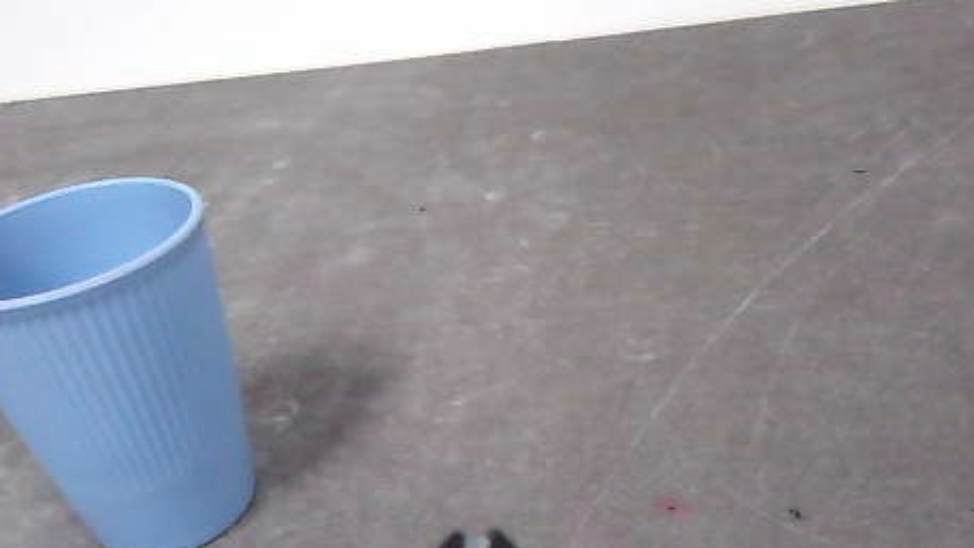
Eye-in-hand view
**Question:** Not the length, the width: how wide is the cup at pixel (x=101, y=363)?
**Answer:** approx. 74 mm

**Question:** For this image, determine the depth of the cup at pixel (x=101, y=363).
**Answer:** approx. 267 mm

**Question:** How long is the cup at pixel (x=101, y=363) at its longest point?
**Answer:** approx. 123 mm

